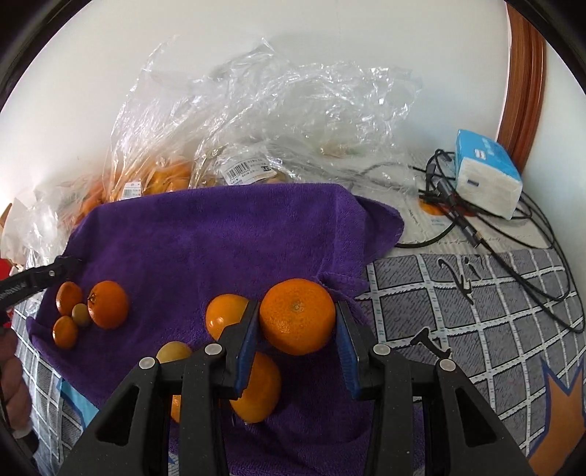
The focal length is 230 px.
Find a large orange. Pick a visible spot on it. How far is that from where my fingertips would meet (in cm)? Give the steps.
Where the fingertips would meet: at (299, 311), depth ~ 12.9 cm
Large orange: at (297, 311), depth ~ 10.2 cm
Forward = object depth - fingertip depth = 10.2 - 12.9 = -2.7 cm
Right of the fingertips ~ -0.1 cm
Down from the fingertips ~ -0.8 cm
Total distance = sqrt(forward**2 + right**2 + down**2) = sqrt((-2.7)**2 + (-0.1)**2 + (-0.8)**2) = 2.8 cm
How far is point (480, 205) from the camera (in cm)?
20.4
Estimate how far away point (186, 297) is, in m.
0.16
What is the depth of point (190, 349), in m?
0.12
